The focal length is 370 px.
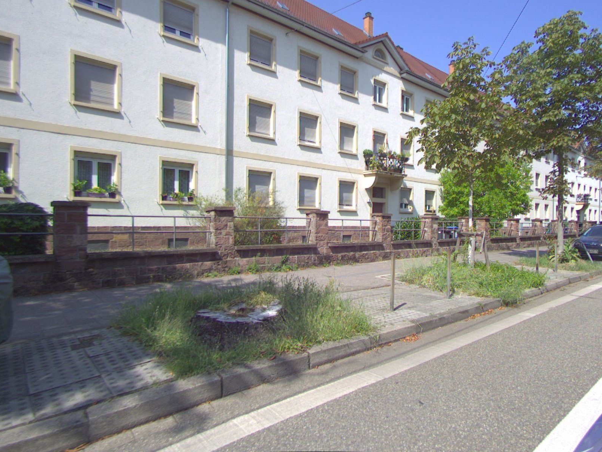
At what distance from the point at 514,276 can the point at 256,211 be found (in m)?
6.13

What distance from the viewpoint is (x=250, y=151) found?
1626 centimetres

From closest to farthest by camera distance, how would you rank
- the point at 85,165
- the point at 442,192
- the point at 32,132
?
the point at 32,132 → the point at 85,165 → the point at 442,192

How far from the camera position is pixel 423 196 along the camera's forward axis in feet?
79.7

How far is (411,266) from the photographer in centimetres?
872

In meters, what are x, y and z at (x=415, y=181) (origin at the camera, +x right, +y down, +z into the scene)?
(7.35, -2.77, 23.66)

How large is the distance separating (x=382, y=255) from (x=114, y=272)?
26.6 feet

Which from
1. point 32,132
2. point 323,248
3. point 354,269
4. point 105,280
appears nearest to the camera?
point 105,280

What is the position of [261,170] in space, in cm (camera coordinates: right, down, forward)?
(-176, -239, 1676)

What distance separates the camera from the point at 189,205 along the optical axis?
14667 mm

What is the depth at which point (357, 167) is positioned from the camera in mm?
20385

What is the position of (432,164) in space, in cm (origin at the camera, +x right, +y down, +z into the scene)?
(338, -152, 941)

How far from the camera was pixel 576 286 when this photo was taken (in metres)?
8.72

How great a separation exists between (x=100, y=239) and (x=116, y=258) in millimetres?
6055

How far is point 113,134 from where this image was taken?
1298 centimetres

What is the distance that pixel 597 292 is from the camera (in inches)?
311

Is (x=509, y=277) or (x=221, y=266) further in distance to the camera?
(x=221, y=266)

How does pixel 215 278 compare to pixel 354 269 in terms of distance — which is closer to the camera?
pixel 215 278

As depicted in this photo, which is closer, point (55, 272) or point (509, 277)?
point (55, 272)

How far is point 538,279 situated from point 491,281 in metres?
1.61

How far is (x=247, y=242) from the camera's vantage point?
372 inches

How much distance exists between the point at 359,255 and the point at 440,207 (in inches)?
575

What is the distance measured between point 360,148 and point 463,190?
317 inches
